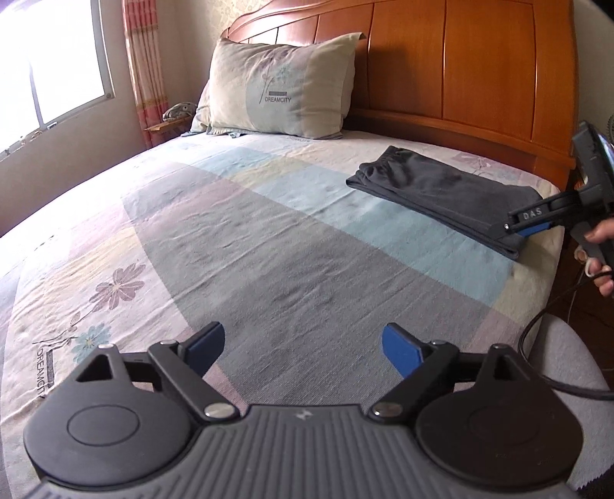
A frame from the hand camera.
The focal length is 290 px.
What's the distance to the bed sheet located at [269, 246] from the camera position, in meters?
0.364 m
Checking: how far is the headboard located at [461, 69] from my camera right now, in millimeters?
551 mm
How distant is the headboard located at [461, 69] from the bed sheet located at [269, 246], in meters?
0.698 m
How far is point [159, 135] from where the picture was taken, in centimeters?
192.2 cm
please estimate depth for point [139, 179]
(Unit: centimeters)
79.2 cm
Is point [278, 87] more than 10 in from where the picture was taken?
yes
